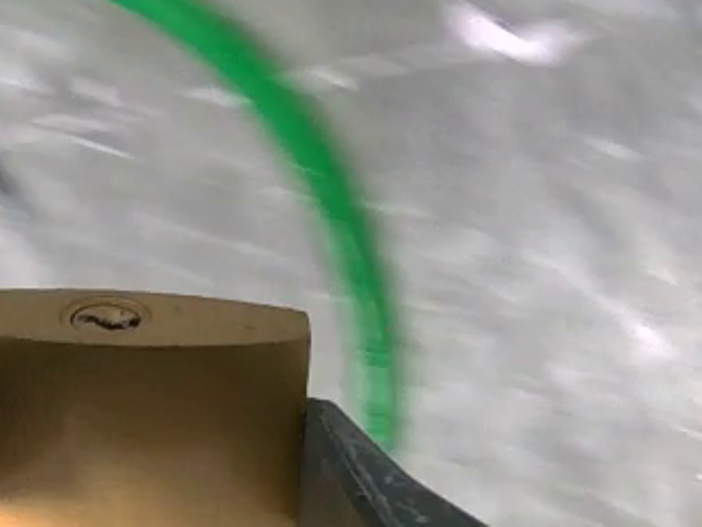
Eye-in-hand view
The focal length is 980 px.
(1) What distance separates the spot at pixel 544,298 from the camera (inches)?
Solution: 11.4 inches
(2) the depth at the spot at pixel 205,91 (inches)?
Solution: 12.1 inches
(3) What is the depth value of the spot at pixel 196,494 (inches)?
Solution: 5.3 inches
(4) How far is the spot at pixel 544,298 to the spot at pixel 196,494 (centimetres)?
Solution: 17.2 centimetres
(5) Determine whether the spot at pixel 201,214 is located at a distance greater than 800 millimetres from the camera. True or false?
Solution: false
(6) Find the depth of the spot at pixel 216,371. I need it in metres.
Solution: 0.129 metres
